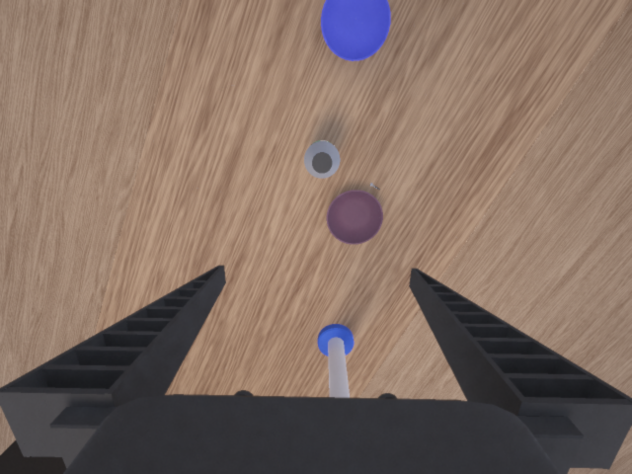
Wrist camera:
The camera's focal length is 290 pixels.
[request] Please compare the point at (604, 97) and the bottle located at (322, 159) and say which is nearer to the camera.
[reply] The bottle located at (322, 159).
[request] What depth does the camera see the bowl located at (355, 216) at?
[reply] ~631 mm.
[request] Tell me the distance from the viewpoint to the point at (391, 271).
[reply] ~676 mm.
